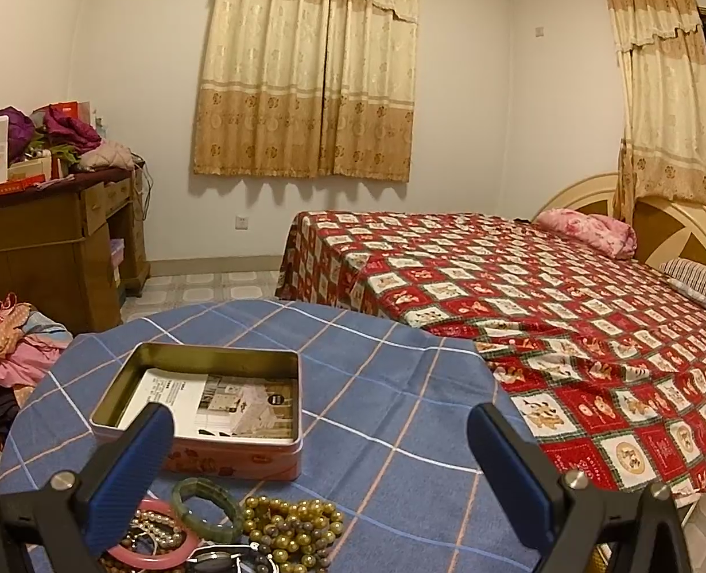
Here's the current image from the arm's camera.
* **foreground pick, the point at (293, 11) vs the point at (399, 105):** point at (293, 11)
* **the point at (506, 441) depth (from camera) (m):** 0.08
* **3D distance between the point at (293, 11) and the point at (272, 199) (m):** 1.35
* **distance from the point at (506, 441) to the point at (399, 105) (m):** 2.56
* **sensor-to-point at (330, 203) distance (m):** 2.46
* **distance camera to the point at (177, 337) (m):** 0.46
* **estimated depth of the point at (272, 199) (m):** 2.30
